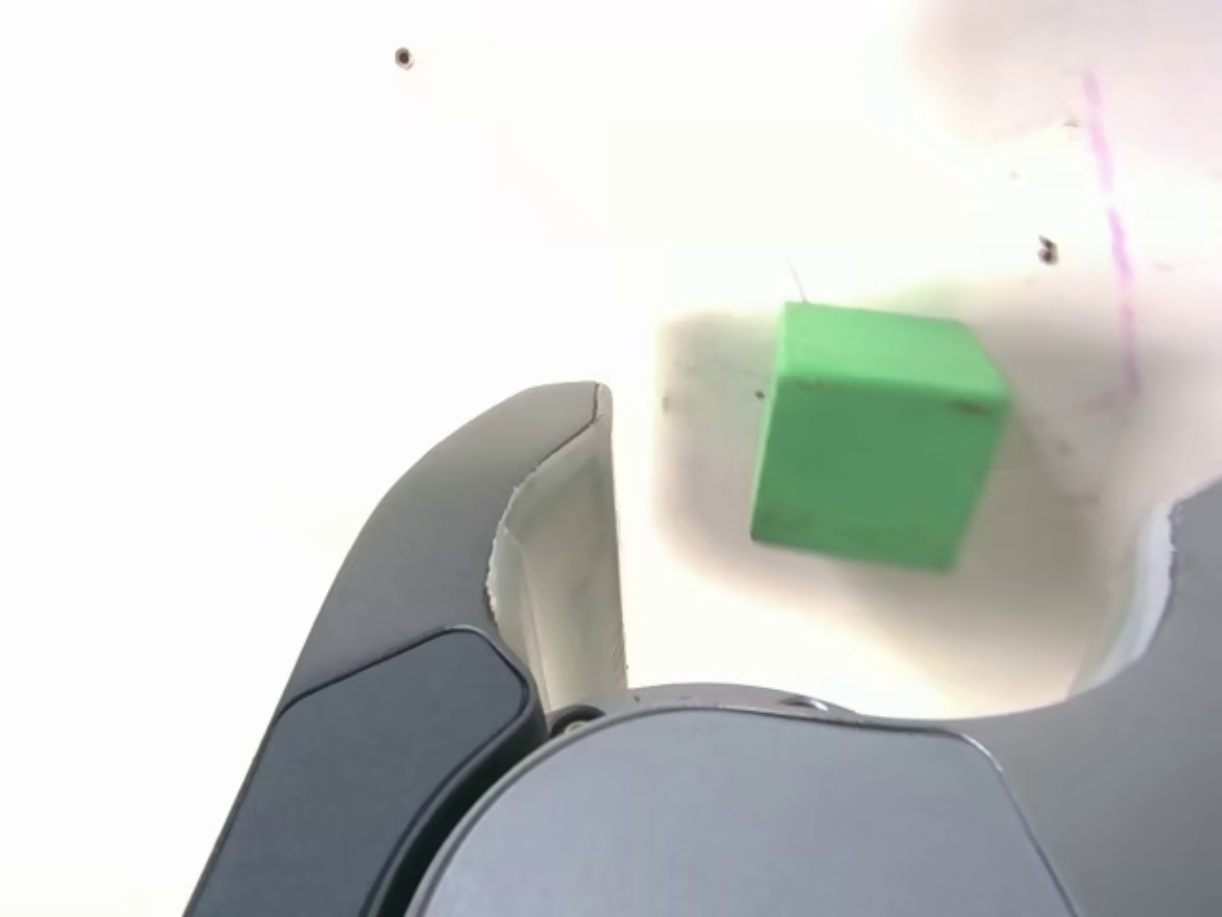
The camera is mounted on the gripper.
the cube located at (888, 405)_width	0.04 meters
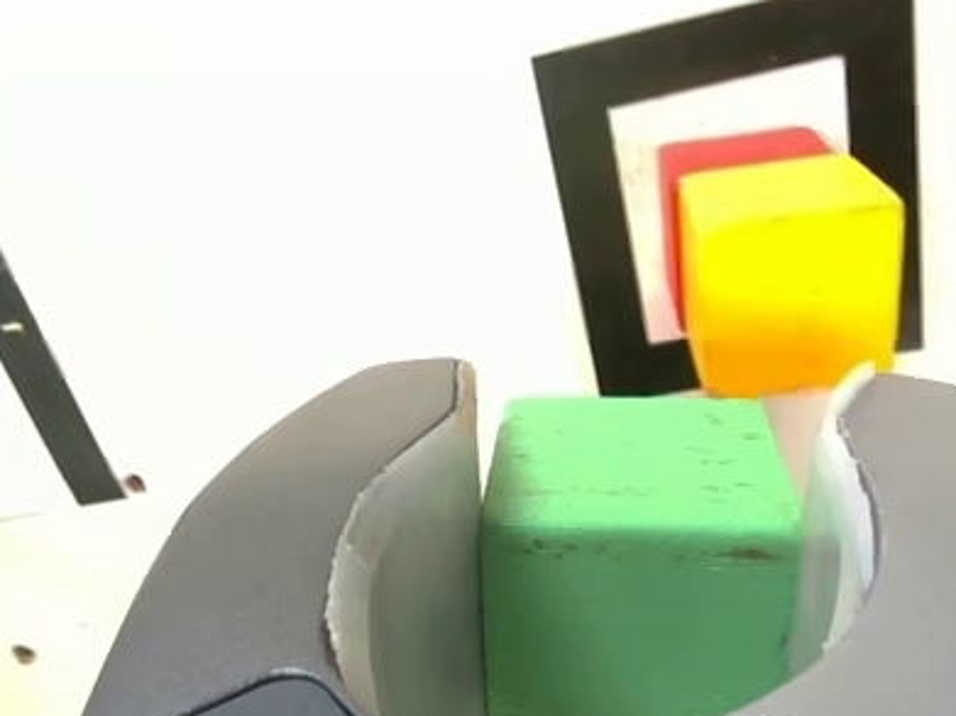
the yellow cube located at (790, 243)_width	0.04 meters
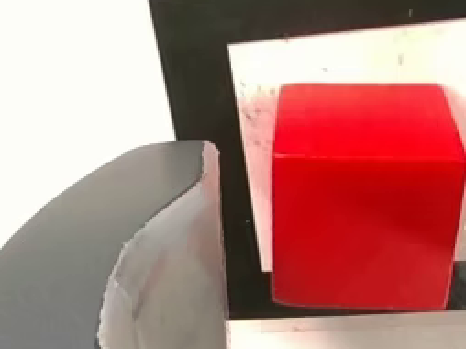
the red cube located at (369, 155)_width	0.04 meters
